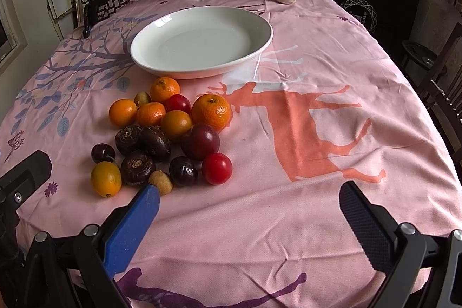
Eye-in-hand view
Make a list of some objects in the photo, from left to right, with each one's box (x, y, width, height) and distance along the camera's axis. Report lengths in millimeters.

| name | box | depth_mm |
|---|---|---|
| orange fruit | [91, 161, 31, 37] | 178 |
| orange fruit | [109, 99, 28, 29] | 240 |
| dark brown mushroom | [115, 125, 26, 31] | 218 |
| dark brown mushroom | [120, 151, 36, 35] | 198 |
| white oval plate | [130, 6, 143, 73] | 379 |
| orange fruit | [136, 102, 30, 25] | 236 |
| dark brown mushroom | [140, 126, 31, 36] | 204 |
| small brown longan | [148, 171, 25, 25] | 190 |
| orange fruit | [150, 77, 30, 27] | 259 |
| orange fruit | [160, 110, 33, 33] | 226 |
| red cherry tomato | [164, 94, 28, 20] | 253 |
| dark purple plum | [181, 123, 39, 38] | 209 |
| orange fruit | [191, 94, 40, 38] | 236 |
| red cherry tomato | [201, 152, 32, 33] | 198 |

